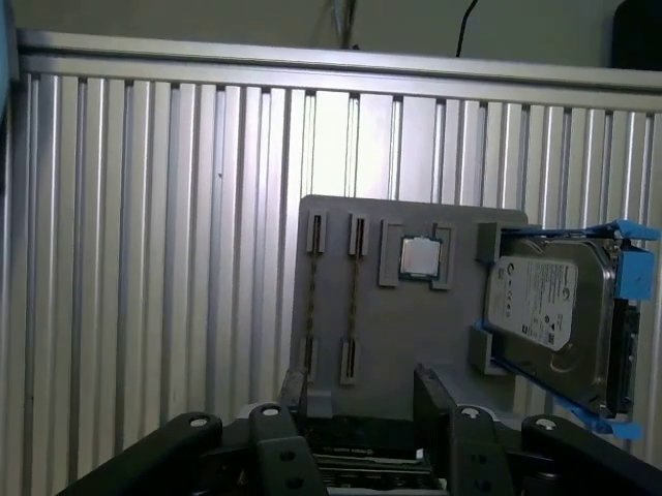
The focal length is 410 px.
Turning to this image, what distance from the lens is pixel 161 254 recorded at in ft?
1.182

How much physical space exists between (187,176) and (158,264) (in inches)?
3.22

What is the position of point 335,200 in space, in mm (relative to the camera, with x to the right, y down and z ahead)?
(3, -45, 357)

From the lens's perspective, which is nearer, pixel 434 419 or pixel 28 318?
pixel 434 419

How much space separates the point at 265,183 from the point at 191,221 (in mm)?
73

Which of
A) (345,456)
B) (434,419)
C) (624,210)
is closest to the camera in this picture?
(434,419)

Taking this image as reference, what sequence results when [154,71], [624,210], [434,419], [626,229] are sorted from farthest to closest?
[624,210]
[154,71]
[626,229]
[434,419]

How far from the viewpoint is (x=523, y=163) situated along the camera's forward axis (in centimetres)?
37.7

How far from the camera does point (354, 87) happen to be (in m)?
0.361

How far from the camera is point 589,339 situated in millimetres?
234

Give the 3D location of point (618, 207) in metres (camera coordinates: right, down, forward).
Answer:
(0.267, -0.043, 0.378)

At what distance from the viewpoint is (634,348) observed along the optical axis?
0.223 m

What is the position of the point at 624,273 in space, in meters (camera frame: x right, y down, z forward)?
(0.155, 0.011, 0.214)

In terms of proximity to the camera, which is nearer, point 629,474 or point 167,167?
point 629,474

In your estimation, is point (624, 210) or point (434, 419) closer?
point (434, 419)

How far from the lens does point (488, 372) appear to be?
1.094 feet

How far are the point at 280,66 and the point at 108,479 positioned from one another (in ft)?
1.158

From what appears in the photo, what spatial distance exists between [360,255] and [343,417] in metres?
0.138

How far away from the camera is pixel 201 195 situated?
361 mm

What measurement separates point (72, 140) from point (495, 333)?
15.76 inches

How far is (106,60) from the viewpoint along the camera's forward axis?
0.352 m

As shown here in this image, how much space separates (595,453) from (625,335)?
0.164 m

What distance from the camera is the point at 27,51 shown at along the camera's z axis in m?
0.350
